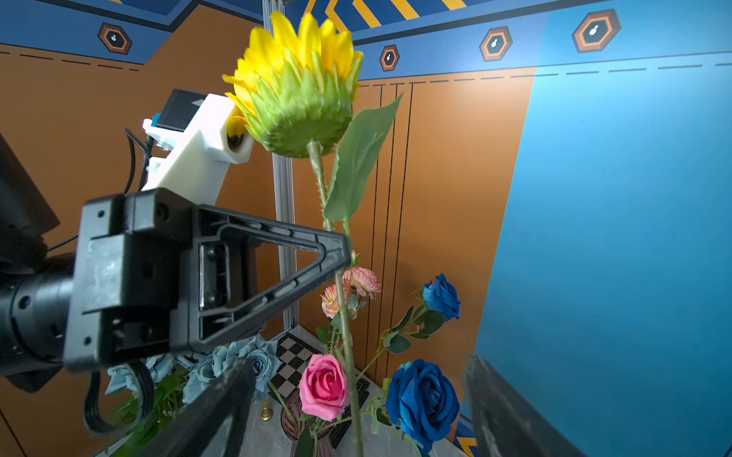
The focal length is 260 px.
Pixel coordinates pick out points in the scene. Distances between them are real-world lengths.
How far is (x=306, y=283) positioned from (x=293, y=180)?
0.718m

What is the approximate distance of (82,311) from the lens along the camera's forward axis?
9.2 cm

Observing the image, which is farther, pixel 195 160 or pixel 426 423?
pixel 426 423

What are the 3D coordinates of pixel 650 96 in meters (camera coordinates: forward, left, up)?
(0.324, -0.349, 0.151)

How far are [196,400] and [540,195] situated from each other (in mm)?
485

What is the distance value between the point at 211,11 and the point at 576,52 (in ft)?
2.284

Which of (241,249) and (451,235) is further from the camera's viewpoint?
(451,235)

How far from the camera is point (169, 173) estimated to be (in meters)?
0.136

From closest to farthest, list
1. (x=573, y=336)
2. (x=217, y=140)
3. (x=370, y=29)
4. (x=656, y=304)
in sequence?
(x=217, y=140)
(x=656, y=304)
(x=573, y=336)
(x=370, y=29)

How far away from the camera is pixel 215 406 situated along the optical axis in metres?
0.071

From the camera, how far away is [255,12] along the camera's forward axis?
62.4cm

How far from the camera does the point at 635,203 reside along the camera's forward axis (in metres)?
0.356

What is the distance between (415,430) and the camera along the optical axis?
23.2cm

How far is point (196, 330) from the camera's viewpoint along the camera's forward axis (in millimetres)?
114

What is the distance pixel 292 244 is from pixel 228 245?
0.032 m

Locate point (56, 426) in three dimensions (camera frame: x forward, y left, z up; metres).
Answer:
(0.535, 0.650, -0.388)

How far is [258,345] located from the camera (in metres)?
0.390

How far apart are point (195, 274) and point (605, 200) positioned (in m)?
0.492

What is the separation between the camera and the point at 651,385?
1.294 feet

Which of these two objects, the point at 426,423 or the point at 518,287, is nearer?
the point at 426,423

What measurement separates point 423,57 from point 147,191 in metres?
0.504

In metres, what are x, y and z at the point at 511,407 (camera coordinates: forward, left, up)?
(0.071, -0.038, -0.044)

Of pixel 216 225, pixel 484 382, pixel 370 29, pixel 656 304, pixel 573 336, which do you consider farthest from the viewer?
pixel 370 29
